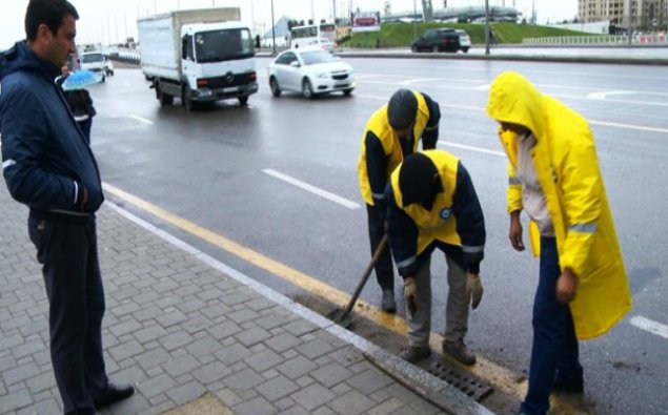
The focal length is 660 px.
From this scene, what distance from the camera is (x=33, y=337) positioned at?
4605mm

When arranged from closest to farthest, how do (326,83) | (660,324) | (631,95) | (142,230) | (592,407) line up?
(592,407)
(660,324)
(142,230)
(631,95)
(326,83)

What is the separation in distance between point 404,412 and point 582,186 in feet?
4.88

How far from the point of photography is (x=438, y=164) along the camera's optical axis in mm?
3719

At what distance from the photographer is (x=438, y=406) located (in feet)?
11.5

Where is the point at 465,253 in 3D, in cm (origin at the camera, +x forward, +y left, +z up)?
(374, -74, -26)

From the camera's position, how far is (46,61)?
302cm

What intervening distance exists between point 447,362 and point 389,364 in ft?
1.35

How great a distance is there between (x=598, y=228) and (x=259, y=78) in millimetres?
27573

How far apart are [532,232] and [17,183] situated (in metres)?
2.53

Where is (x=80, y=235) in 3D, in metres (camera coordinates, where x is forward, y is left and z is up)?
(3.21, 1.23, -0.14)

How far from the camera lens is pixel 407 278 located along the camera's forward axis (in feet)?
12.7

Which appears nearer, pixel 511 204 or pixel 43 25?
pixel 43 25

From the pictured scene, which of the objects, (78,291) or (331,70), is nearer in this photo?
(78,291)

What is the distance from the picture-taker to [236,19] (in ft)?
67.8

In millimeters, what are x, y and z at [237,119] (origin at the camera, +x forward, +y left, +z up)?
(16594, 2421, 2210)

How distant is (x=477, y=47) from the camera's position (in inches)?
1919

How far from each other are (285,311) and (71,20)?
8.26 feet

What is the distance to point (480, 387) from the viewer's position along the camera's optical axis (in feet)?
12.5

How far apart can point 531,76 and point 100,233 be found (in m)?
17.0

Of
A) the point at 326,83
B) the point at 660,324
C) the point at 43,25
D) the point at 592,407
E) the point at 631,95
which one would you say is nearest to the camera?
the point at 43,25

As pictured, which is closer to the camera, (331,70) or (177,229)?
(177,229)

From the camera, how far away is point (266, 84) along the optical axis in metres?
26.1
